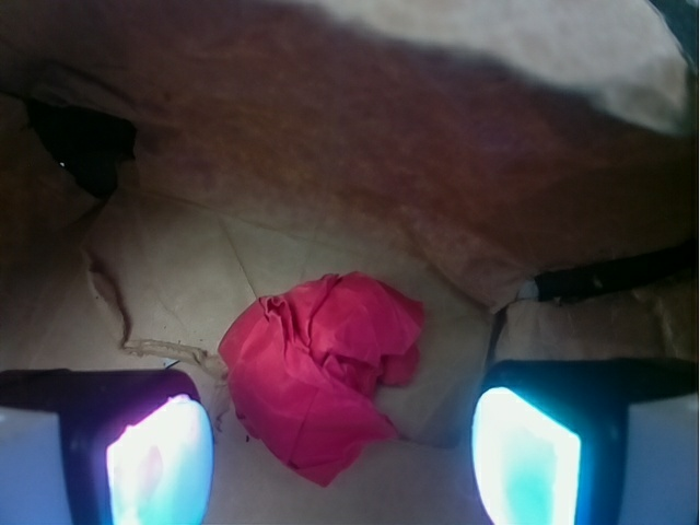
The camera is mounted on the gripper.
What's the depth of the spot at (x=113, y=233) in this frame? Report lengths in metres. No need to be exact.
Estimated at 0.13 metres.
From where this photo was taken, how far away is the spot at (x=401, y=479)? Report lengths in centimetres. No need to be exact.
11 centimetres or so.
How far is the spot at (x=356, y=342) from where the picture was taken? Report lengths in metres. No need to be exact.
The camera is 0.08 metres from the spot at (x=356, y=342).
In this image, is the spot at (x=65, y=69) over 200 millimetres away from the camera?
no
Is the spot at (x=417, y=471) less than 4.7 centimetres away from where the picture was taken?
no
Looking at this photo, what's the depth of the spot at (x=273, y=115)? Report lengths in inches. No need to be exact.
Approximately 4 inches.
